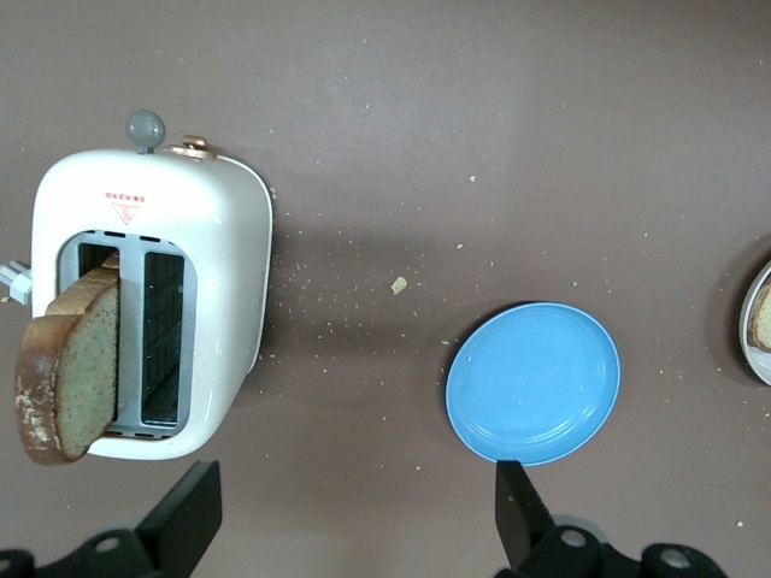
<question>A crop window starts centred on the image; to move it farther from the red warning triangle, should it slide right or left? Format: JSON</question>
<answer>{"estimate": "right"}</answer>
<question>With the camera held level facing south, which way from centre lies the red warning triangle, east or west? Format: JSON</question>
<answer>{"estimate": "east"}</answer>
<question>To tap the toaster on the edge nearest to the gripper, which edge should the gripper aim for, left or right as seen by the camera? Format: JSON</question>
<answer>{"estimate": "right"}</answer>
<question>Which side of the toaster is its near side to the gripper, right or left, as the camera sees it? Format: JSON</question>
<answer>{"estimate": "right"}</answer>
